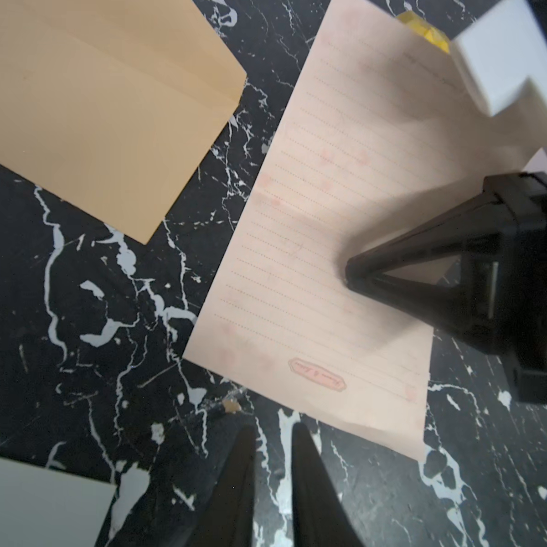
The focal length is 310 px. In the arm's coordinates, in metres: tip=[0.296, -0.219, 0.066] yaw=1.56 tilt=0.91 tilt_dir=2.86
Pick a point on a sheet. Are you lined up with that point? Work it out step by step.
Sheet: pixel (92, 92)
Where the gripper would land, going straight down: (238, 427)
Error right in the picture ≈ -0.092 m
Error up in the picture ≈ 0.160 m
Picture right, in the arm's axes = (cos(yaw), sin(yaw)) = (cos(1.56), sin(1.56)) = (0.011, 1.000)
Picture up, in the arm's axes = (-sin(yaw), cos(yaw)) = (-1.000, 0.011)
Move = error right × picture right + error up × picture up = -0.092 × (0.011, 1.000) + 0.160 × (-1.000, 0.011) = (-0.161, -0.090) m
New position = tip + move = (0.296, -0.219) + (-0.161, -0.090) = (0.135, -0.309) m
Distance to move = √((-0.161)² + (-0.090)²) = 0.184 m
Lined up (within 0.02 m)? 0.184 ≥ 0.02, so no
